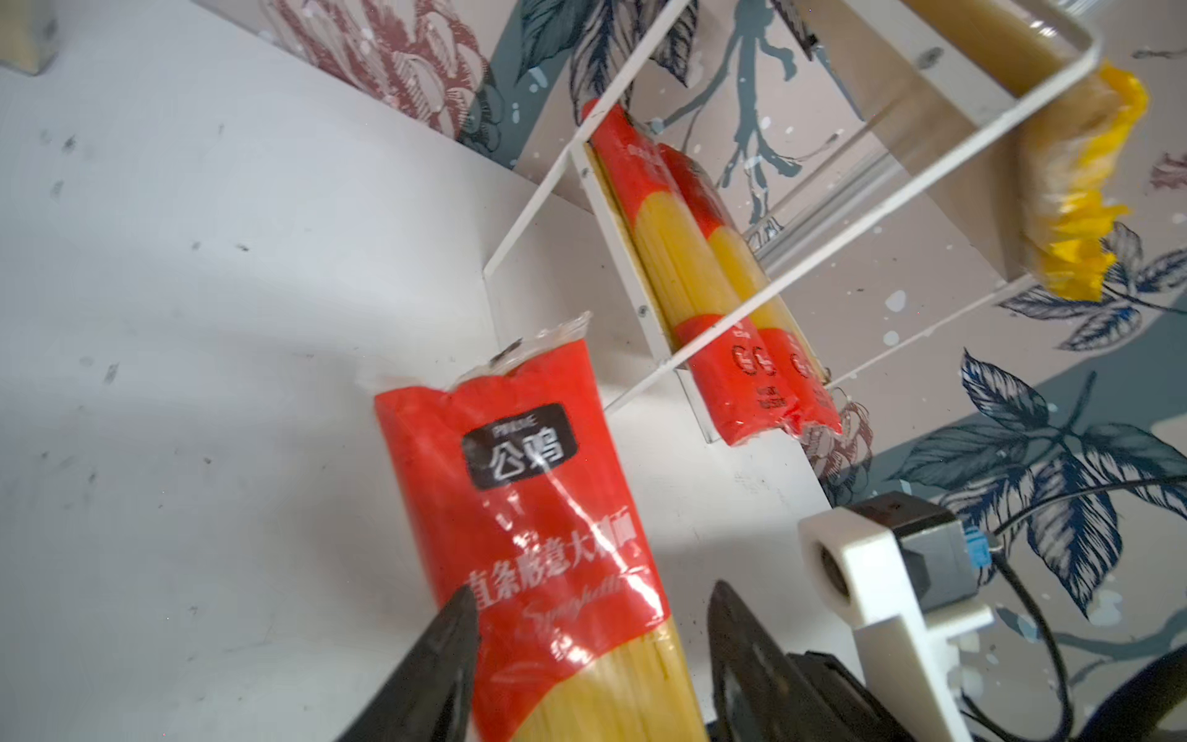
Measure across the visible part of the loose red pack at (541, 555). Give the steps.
True size ≈ 7.9 cm
Endpoints: (429, 587), (643, 528)
Apparent size = √((643 − 429)² + (587 − 528)²) = 222 px
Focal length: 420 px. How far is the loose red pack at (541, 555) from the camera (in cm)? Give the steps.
Depth = focal length × true size / apparent size = 420 × 7.9 / 222 = 14.9 cm
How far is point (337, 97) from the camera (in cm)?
43.2
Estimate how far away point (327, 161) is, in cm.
37.8
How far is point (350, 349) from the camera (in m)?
0.30
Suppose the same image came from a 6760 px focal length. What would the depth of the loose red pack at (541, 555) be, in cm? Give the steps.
Depth = focal length × true size / apparent size = 6760 × 7.9 / 222 = 240.6 cm
